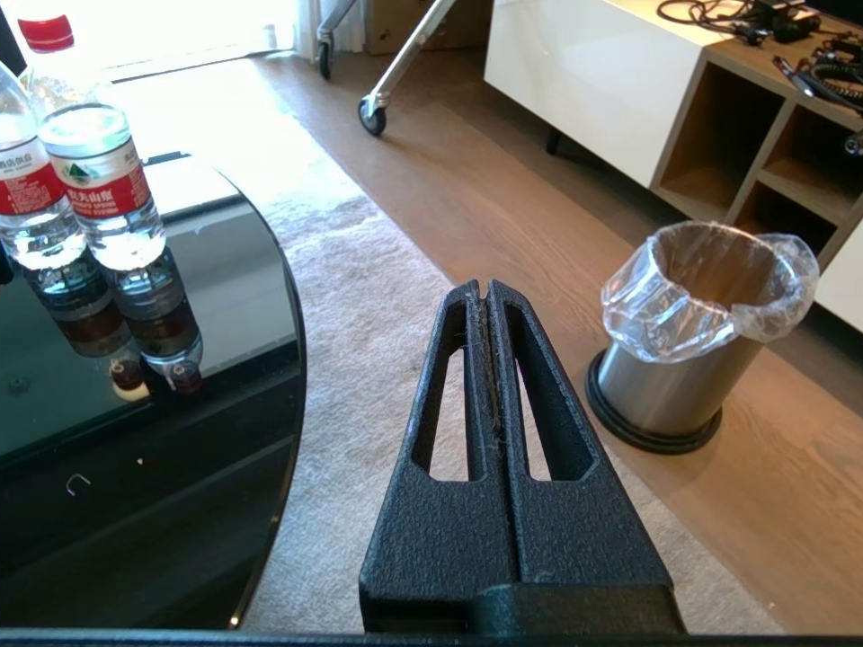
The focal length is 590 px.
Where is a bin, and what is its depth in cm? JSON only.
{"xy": [686, 308], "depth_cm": 73.1}
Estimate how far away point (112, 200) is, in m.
0.46
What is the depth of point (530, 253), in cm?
128.0
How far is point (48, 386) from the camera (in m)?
0.43
